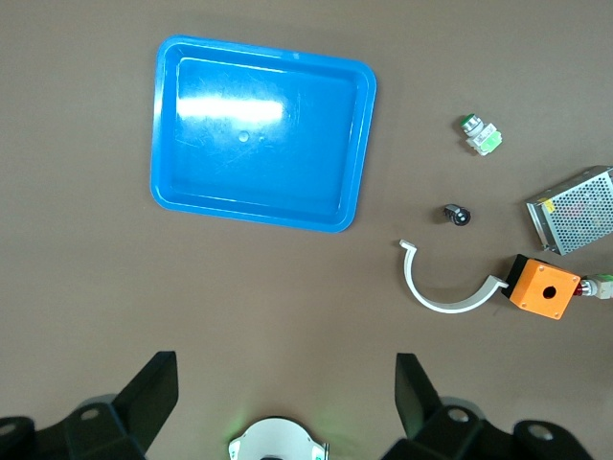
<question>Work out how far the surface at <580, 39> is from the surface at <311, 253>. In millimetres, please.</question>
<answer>532 mm</answer>
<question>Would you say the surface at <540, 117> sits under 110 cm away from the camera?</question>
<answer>yes</answer>
